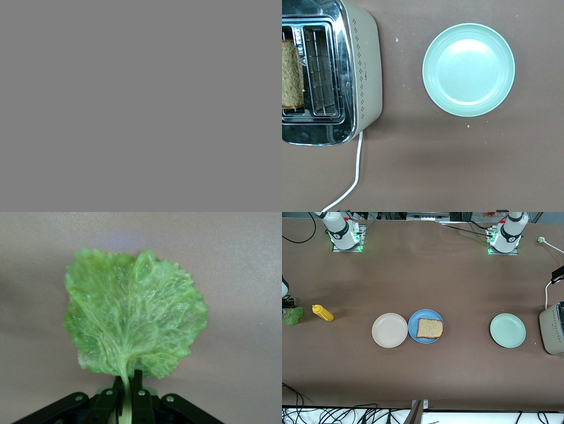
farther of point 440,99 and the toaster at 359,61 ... point 440,99
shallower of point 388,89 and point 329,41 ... point 329,41
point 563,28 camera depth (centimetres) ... 51
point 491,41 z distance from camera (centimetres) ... 52
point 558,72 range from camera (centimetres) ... 53
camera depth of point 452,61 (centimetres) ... 54
